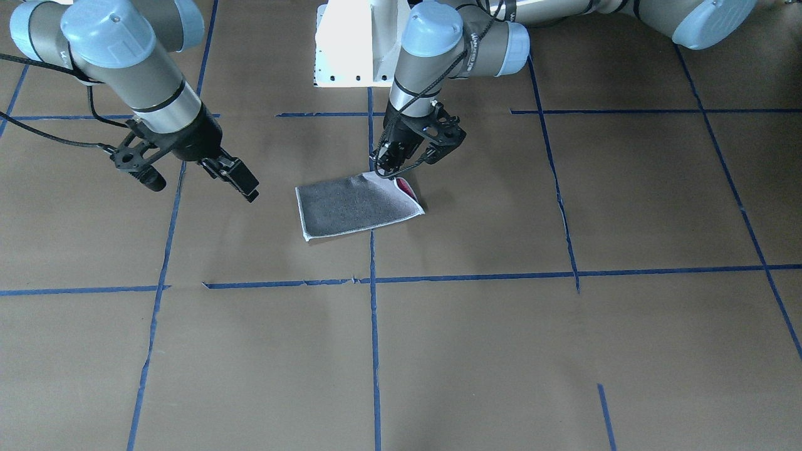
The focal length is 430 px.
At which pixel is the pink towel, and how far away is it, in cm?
(364, 200), 88.9 cm
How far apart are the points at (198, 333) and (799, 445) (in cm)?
106.9
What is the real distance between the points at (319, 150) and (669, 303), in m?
0.777
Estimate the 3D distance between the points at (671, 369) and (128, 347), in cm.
97.6
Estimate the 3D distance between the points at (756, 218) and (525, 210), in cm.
50.1
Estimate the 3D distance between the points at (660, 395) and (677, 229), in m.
0.349
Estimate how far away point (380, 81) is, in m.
1.021
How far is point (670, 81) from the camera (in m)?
1.075
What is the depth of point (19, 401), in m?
0.724
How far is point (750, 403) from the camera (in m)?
0.776
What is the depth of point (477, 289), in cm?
83.7
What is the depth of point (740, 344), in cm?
81.2
